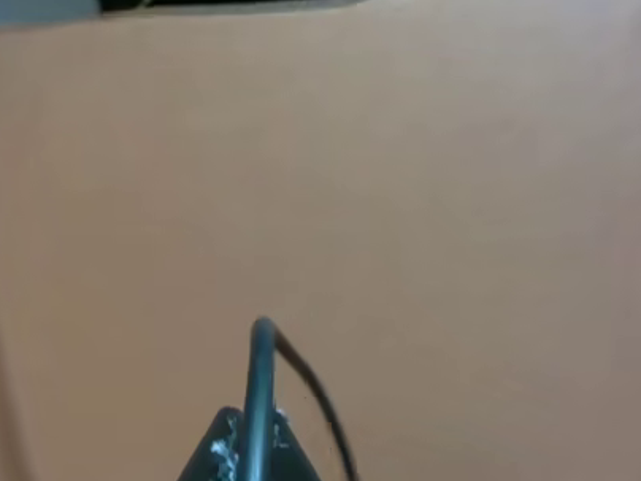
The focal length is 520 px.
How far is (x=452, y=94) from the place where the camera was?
1.459 feet

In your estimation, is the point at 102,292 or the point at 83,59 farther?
the point at 102,292

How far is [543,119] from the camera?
17.21 inches

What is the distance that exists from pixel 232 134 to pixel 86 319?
299 millimetres

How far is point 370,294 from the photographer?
510 millimetres

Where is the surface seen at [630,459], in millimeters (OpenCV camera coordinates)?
(285, 204, 509)

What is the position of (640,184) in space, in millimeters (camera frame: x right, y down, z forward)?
(249, -43, 437)

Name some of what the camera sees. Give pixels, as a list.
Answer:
- thin cable (262,381)

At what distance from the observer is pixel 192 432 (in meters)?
0.610

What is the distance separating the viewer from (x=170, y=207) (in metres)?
0.528

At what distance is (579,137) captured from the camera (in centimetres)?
43.6

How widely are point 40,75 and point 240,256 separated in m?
0.288

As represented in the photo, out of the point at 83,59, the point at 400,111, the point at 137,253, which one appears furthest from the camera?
the point at 137,253

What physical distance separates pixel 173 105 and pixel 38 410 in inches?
18.41

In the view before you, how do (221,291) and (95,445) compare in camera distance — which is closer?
(221,291)

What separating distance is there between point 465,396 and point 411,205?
0.652ft

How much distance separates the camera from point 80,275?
579 mm

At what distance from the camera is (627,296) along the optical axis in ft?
1.520
